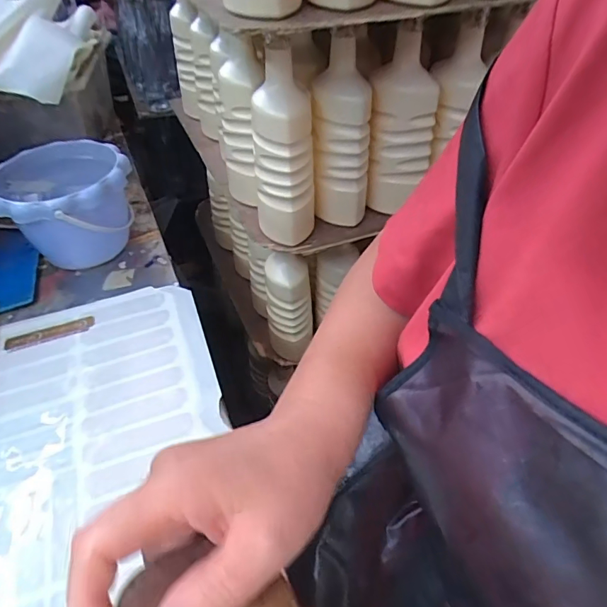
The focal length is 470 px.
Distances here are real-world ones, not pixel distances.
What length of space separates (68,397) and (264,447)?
315 millimetres

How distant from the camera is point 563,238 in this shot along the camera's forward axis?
0.20m

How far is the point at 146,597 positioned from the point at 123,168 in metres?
0.49

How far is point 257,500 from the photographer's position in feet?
0.67

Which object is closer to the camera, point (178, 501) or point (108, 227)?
point (178, 501)

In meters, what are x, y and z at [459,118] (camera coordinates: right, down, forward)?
(0.195, -0.232, 0.583)

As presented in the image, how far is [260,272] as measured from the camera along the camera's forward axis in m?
0.84

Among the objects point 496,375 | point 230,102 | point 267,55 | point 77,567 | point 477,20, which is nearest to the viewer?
point 77,567

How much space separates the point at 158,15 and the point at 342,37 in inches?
26.90

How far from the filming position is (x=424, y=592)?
290 millimetres

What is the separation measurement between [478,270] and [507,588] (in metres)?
0.15

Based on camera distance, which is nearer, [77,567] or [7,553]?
[77,567]

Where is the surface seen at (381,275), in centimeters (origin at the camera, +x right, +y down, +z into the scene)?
(5.4, -1.9, 32.1)

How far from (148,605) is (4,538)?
0.23m

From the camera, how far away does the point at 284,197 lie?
0.57 metres

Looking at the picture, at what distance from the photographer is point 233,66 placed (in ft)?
1.92

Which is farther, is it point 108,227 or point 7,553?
point 108,227

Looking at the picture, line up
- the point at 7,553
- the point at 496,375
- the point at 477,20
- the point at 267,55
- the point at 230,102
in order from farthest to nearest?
the point at 230,102, the point at 477,20, the point at 267,55, the point at 7,553, the point at 496,375

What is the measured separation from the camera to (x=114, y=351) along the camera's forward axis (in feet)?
1.62

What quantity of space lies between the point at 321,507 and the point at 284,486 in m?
0.02

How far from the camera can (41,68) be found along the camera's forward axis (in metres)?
0.64

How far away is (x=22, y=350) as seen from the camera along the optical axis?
1.658ft

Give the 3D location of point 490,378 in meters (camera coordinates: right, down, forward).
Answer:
(0.088, 0.035, 0.218)
